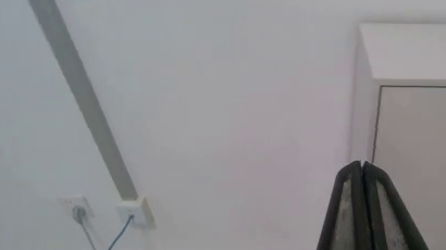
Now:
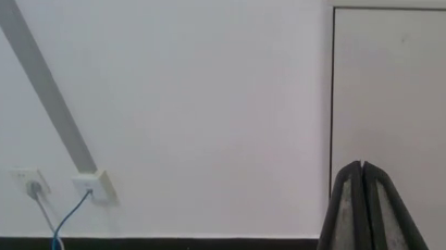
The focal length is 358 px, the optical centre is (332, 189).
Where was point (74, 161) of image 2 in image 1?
[118, 190]
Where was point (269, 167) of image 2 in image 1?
[298, 195]
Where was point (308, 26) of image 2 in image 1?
[340, 74]
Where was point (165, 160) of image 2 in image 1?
[203, 188]
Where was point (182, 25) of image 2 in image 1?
[226, 73]
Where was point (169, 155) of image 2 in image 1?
[206, 184]
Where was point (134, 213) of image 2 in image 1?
[170, 235]
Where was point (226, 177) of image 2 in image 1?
[258, 203]
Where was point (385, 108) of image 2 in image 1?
[418, 163]
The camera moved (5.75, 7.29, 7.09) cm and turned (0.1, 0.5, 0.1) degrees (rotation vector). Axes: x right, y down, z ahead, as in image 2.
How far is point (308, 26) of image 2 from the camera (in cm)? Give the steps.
In image 1: (340, 74)
Lens distortion: small
Without the rotation = (340, 74) rotated by (-0.1, -0.5, -0.1) degrees = (337, 75)
Parallax in y = 75 - 26 = 49 px
Pixels from centre = 75 - 189 = -114 px
Depth = (focal length * move down - pixels from centre * move ahead) / parallax = (358 * 7.29 - (-114) * 7.09) / 49 = (2609.82 - (-808.26)) / 49 = 3418.08 / 49 = 69.8 cm
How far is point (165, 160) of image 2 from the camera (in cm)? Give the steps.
In image 1: (203, 188)
Lens distortion: small
Without the rotation = (203, 188) rotated by (-0.1, -0.5, -0.1) degrees = (199, 189)
Parallax in x = 199 - 165 = 34 px
Pixels from centre = 199 - 332 = -133 px
Depth = (focal length * move right - pixels from centre * move ahead) / parallax = (358 * 5.75 - (-133) * 7.09) / 34 = (2058.5 - (-942.97)) / 34 = 3001.47 / 34 = 88.3 cm
